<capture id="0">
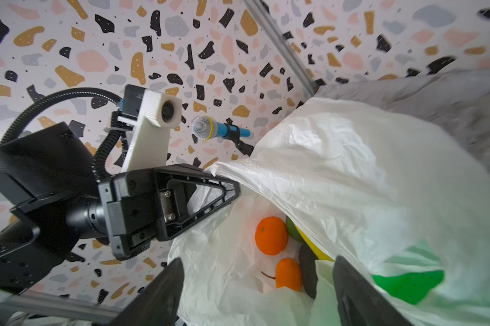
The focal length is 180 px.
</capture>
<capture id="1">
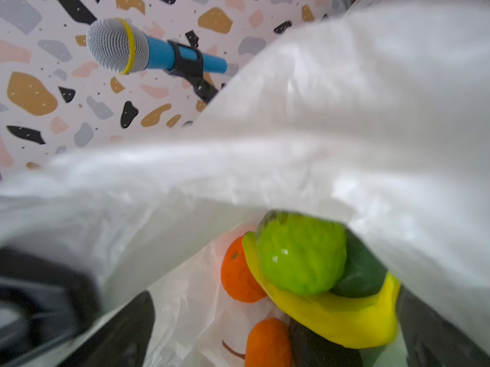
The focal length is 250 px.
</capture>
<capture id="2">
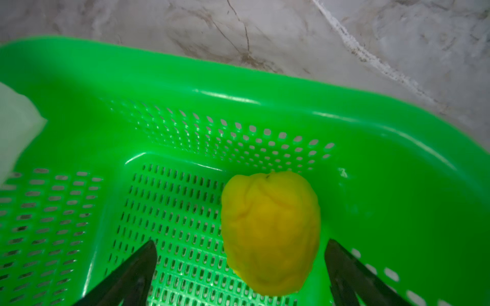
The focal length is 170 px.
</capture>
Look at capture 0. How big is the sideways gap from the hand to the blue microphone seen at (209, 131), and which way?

4.1 inches left

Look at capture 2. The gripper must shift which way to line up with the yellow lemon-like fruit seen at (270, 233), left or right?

right

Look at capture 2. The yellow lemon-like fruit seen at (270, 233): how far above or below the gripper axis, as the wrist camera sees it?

0.5 inches up

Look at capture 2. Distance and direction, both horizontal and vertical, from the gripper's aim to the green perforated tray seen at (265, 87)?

0.4 inches right / 3.1 inches up

